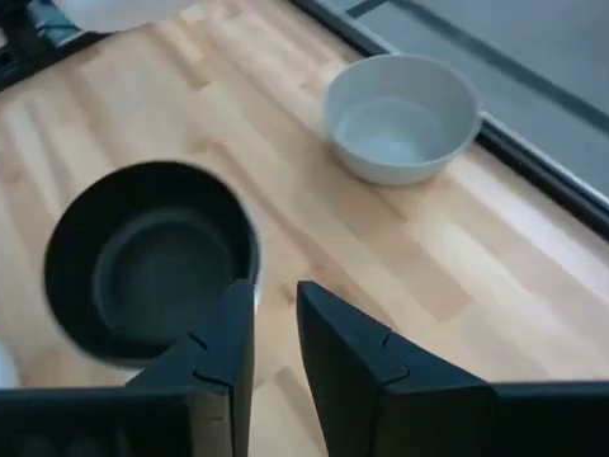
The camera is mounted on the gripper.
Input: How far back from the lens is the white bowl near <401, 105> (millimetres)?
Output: 493
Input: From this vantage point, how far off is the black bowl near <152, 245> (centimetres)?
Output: 37.0
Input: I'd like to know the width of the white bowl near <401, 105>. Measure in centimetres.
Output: 15.5
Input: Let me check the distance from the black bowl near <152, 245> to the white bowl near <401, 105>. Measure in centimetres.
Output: 33.9
